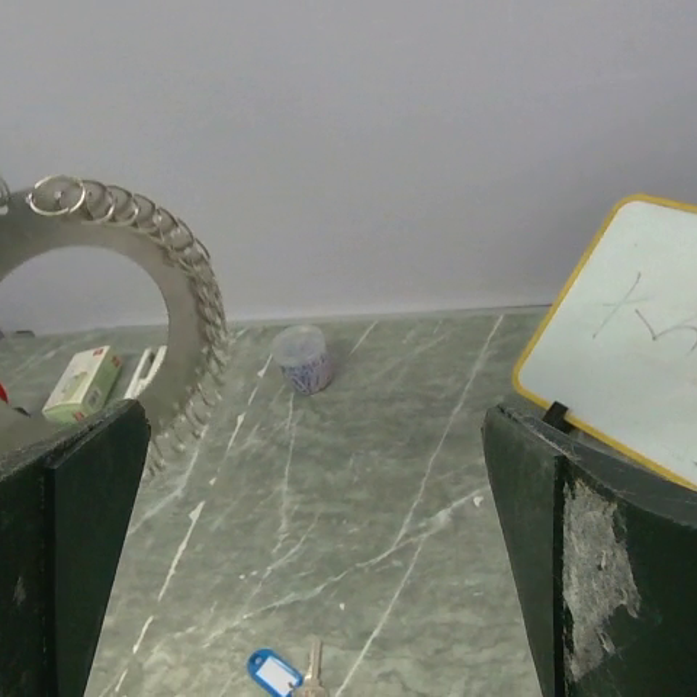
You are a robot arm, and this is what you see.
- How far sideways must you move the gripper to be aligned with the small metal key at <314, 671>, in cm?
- Left: 1.3 centimeters.
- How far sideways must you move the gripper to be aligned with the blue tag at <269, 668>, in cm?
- Left: 4.6 centimeters.
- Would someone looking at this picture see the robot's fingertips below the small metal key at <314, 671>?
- No.
